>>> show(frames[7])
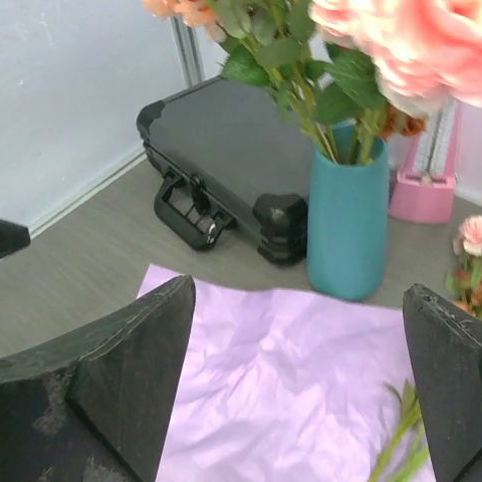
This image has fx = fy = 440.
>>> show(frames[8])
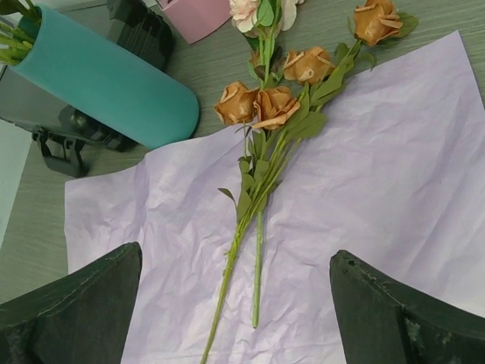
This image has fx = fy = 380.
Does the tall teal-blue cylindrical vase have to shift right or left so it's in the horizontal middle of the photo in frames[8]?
Right.
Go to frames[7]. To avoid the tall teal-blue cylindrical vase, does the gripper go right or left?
Left.
